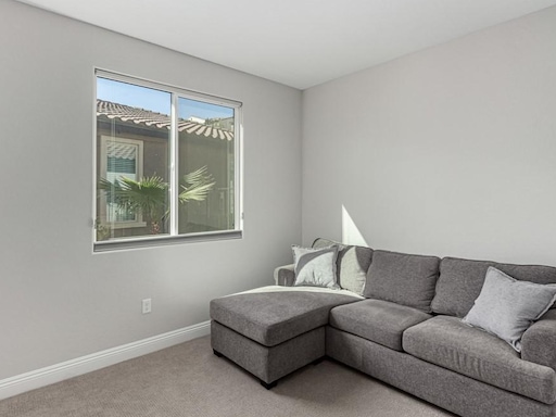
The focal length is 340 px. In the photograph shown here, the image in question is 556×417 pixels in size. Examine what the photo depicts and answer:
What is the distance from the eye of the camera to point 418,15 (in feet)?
8.50

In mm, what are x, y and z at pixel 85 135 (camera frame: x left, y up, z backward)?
(1466, 556, -2510)

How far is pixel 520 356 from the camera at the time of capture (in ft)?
6.51

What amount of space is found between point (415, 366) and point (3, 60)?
3.36 meters

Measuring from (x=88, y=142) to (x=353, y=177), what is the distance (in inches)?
101

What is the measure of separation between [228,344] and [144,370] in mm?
664

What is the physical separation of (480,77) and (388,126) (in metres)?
0.83

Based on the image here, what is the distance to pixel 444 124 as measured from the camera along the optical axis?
3.09 m

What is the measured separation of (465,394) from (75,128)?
3.10m

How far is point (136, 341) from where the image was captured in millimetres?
2816

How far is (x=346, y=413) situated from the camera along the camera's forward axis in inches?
84.8

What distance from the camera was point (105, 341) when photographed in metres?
2.64

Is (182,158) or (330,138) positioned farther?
(330,138)

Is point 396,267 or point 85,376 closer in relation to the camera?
point 85,376

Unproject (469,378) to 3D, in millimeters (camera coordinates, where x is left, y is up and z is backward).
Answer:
(-1095, -977, -2078)

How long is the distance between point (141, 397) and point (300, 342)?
1143 mm

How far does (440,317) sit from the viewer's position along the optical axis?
2.60 m

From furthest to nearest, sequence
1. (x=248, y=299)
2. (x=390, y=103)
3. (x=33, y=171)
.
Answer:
1. (x=390, y=103)
2. (x=248, y=299)
3. (x=33, y=171)

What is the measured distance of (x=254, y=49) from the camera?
10.0 ft

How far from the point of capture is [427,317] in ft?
8.75

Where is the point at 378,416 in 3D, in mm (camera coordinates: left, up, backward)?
(-599, -1254, -2139)

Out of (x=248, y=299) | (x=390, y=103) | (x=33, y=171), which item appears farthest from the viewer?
(x=390, y=103)

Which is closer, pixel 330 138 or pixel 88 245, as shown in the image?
pixel 88 245
